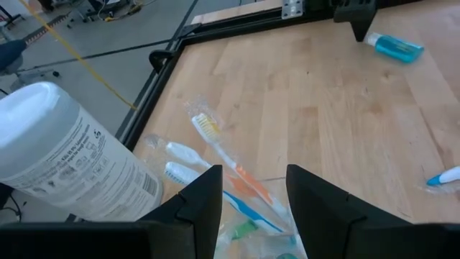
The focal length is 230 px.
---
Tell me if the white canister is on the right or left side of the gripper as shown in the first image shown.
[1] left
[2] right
[1] left
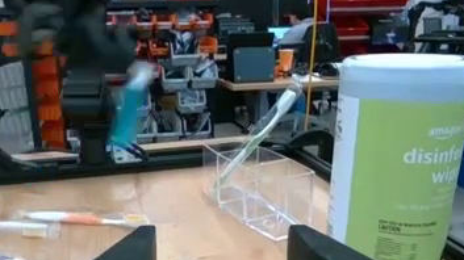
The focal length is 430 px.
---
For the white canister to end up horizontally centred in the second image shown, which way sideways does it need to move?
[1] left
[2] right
[1] left
